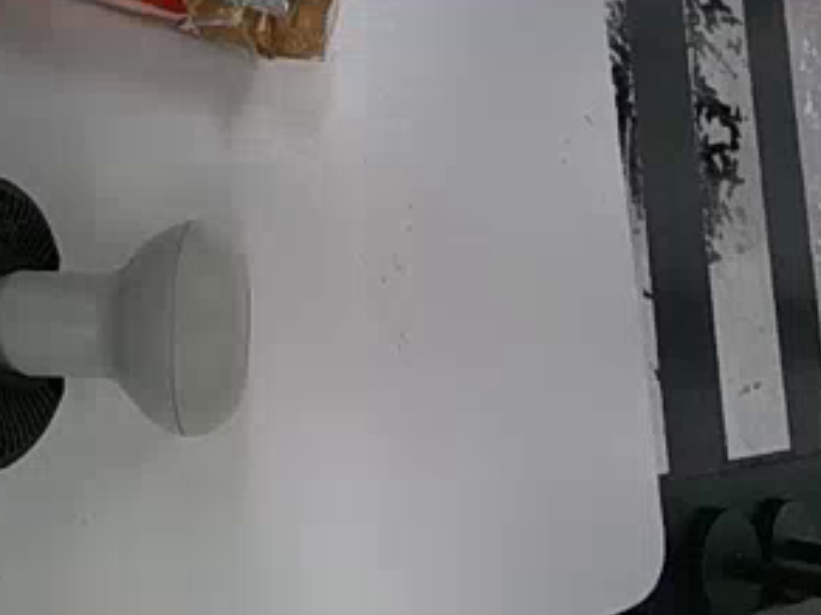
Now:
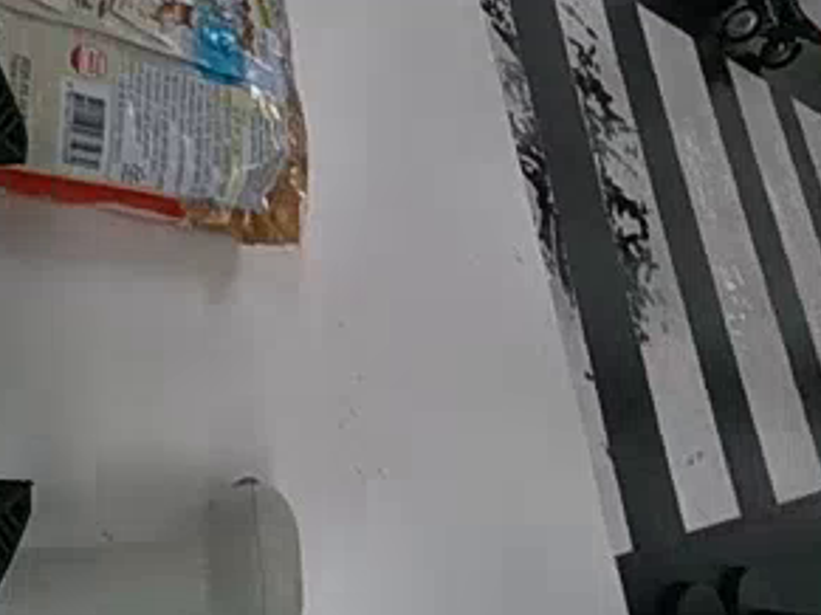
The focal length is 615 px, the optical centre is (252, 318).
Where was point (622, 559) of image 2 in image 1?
[655, 481]
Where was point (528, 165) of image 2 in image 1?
[612, 56]
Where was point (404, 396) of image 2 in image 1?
[437, 258]
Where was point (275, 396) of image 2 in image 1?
[286, 241]
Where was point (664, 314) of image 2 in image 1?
[742, 234]
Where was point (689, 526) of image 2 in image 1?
[733, 453]
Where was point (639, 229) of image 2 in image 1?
[728, 138]
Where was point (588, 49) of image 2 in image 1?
out of view
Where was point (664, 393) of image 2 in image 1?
[727, 318]
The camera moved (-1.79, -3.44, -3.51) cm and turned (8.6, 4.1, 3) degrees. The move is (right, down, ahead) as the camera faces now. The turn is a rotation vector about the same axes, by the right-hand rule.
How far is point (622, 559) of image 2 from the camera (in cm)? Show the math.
Same point in image 1: (655, 481)
Lens distortion: small
Corrected for the turn = (655, 481) rotated by (-8.6, -4.1, -3) degrees = (623, 554)
Parallax in y = 554 − 559 = -5 px, too small to triangulate
Depth ≈ 172.0 cm
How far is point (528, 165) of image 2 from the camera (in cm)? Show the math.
Same point in image 1: (612, 56)
Lens distortion: small
Corrected for the turn = (612, 56) rotated by (-8.6, -4.1, -3) degrees = (528, 151)
Parallax in y = 151 − 165 = -14 px
Pixels from centre = 151 − 318 = -167 px
Depth = (focal length × move down − pixels from centre × move ahead) / parallax = (615 × (-3.44) − (-167) × (-3.51)) / (-14) = (-2115.6 − 586.17) / (-14) = -2701.77 / (-14) = 193.0 cm
